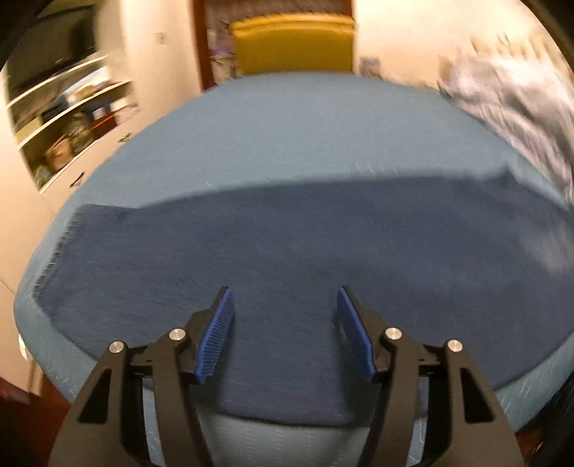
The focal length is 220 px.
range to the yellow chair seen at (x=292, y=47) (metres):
1.03
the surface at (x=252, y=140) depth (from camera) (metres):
0.34
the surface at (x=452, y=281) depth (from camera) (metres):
0.15
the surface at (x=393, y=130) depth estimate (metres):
0.37
